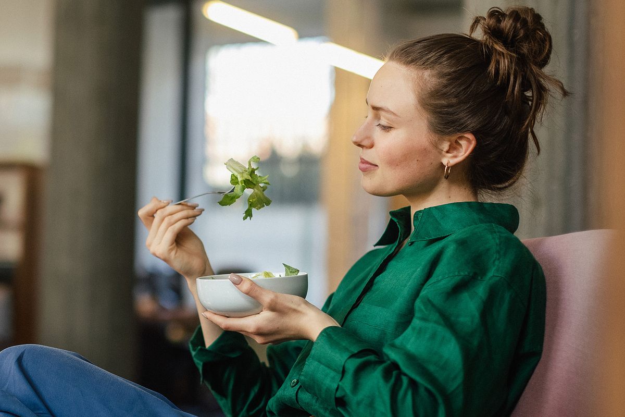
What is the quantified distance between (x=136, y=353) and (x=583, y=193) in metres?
2.33

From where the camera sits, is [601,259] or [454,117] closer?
[601,259]

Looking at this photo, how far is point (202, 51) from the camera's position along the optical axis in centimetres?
716

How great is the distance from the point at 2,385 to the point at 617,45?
1060 mm

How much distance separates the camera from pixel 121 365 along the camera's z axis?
3.15 meters

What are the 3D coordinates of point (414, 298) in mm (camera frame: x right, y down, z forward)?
(167, 147, 1054)

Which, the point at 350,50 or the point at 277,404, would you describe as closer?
the point at 277,404

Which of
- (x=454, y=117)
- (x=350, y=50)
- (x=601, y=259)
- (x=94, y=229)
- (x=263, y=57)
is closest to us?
(x=601, y=259)

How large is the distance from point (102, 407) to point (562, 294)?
30.4 inches

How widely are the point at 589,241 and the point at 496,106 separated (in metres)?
0.31

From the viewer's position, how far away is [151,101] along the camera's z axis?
692cm

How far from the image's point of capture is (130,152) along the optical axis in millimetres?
3170

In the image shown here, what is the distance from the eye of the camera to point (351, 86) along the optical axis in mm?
4641

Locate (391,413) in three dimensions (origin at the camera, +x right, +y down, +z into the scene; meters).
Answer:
(0.11, 0.28, 0.88)

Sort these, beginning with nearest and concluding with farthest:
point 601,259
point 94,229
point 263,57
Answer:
point 601,259 → point 94,229 → point 263,57

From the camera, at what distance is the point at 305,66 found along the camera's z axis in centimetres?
667

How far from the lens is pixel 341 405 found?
0.94m

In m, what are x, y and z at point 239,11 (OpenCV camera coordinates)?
(-0.46, -1.24, 4.05)

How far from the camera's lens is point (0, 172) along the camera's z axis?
4.69m

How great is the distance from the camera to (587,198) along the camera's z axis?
1.70m

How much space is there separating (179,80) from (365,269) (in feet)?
20.0

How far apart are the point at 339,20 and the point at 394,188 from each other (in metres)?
3.82

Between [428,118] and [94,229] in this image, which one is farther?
[94,229]
